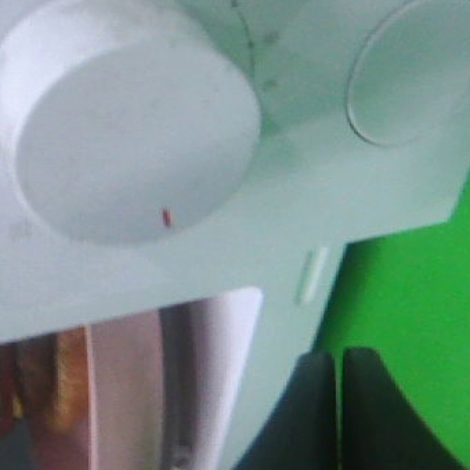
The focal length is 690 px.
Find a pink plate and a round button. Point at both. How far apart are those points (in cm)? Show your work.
Pink plate: pixel (97, 469), depth ≈ 24.7 cm
Round button: pixel (122, 119), depth ≈ 9.2 cm
Gap across the image ≈ 11.4 cm
Depth gap = 24.7 - 9.2 = 15.5 cm
Distance = sqrt(gap across the image^2 + depth gap^2) = sqrt(11.4^2 + 15.5^2) = 19.2 cm
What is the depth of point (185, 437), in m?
0.297
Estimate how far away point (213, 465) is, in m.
0.280
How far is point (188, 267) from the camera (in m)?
0.141
